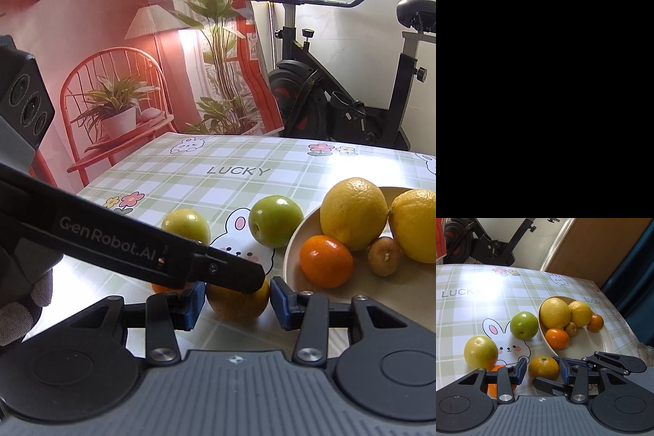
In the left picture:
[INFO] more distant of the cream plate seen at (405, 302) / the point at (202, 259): the cream plate seen at (405, 302)
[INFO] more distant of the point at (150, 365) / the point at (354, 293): the point at (354, 293)
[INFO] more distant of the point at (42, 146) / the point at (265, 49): the point at (265, 49)
